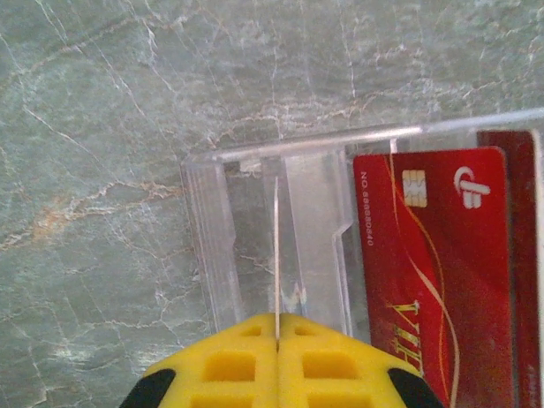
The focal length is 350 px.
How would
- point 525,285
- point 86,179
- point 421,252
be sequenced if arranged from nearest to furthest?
point 525,285
point 421,252
point 86,179

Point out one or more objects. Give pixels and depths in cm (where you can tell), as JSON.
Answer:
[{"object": "clear slotted rack", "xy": [214, 230]}, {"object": "thin credit card", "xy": [276, 247]}, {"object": "red credit card", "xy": [434, 274], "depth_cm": 9.9}]

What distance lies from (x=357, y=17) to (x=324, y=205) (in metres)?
0.076

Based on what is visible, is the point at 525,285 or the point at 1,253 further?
the point at 1,253

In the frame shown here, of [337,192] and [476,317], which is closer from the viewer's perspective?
[476,317]

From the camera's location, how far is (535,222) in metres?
0.071

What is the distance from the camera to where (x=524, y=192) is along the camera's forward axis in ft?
0.238

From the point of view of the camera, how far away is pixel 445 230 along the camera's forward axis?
0.092 meters

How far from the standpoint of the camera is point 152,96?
5.25 inches

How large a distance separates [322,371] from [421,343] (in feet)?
0.174

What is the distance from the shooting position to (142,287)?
0.474 feet

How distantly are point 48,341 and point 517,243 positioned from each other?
0.560 feet

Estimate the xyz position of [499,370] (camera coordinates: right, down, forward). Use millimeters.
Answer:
(56, 41, 84)

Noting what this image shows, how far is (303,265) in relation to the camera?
146mm

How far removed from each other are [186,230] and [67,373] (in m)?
0.080

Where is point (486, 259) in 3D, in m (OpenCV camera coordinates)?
(0.052, 0.013, 0.082)

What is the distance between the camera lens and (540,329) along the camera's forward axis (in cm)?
7.3

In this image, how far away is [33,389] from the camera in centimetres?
14.8
